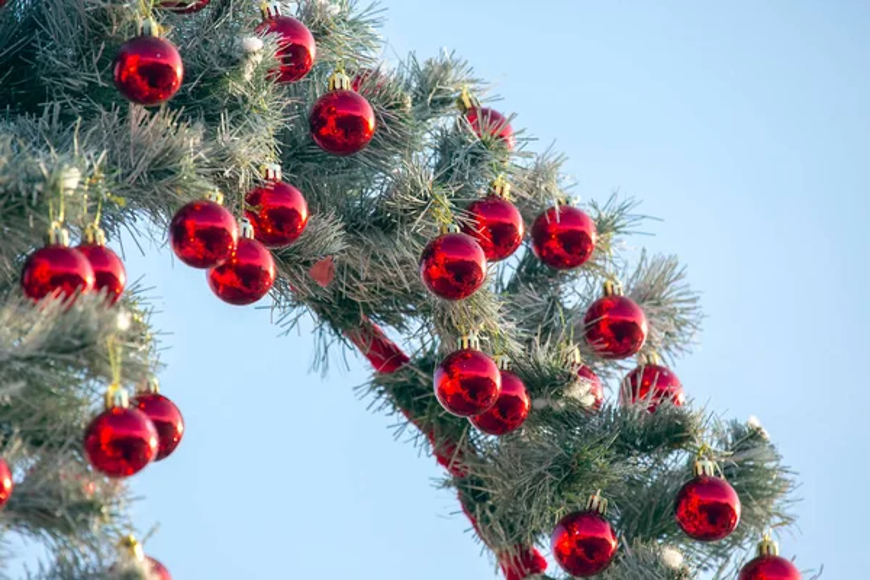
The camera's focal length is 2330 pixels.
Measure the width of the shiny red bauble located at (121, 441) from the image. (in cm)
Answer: 5.8 centimeters
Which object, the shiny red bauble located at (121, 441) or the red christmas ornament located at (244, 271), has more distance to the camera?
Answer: the red christmas ornament
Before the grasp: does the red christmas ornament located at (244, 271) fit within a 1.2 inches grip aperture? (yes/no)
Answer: no
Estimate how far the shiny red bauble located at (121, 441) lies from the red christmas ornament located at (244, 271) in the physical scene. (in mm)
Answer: 393 millimeters
